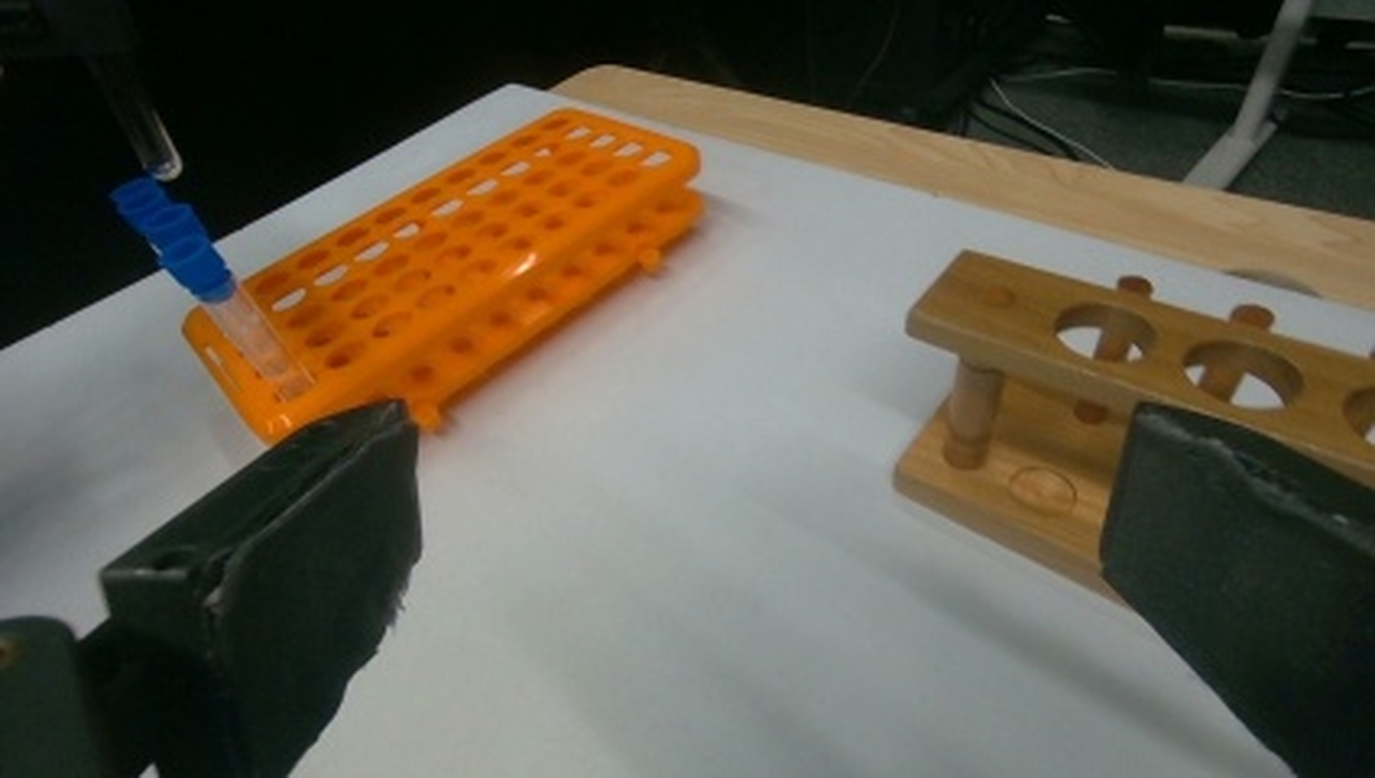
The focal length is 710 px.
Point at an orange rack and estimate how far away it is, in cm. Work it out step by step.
Pixel: (416, 296)
Opposite edges: (238, 410), (694, 156)
Apparent span = sqrt((694 - 238)^2 + (410 - 156)^2) = 522 px
Real span ≈ 23.6 cm
Distance = focal length * real span / apparent span = 710 * 23.6 / 522 = 32.1 cm
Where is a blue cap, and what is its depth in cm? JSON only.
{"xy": [189, 257], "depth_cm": 23.1}
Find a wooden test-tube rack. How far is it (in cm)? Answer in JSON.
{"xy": [1010, 461], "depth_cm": 23.8}
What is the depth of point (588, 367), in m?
0.331
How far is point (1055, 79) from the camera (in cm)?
174.1
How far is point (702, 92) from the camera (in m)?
0.578
